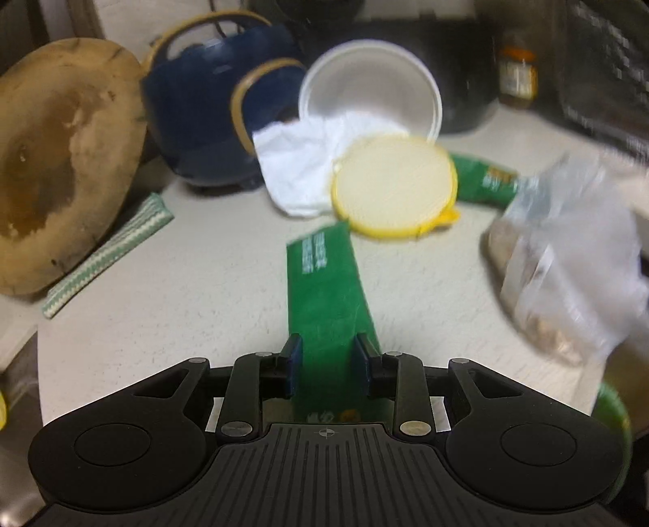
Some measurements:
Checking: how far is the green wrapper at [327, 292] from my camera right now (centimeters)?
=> 17.9 centimeters.
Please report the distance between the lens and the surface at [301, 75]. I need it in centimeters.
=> 28.2 centimeters.
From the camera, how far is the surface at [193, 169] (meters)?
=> 0.317 meters.
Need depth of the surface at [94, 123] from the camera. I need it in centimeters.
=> 28.4 centimeters.
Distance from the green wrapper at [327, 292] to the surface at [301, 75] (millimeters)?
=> 248 millimeters.
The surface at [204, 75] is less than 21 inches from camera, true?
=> Yes.
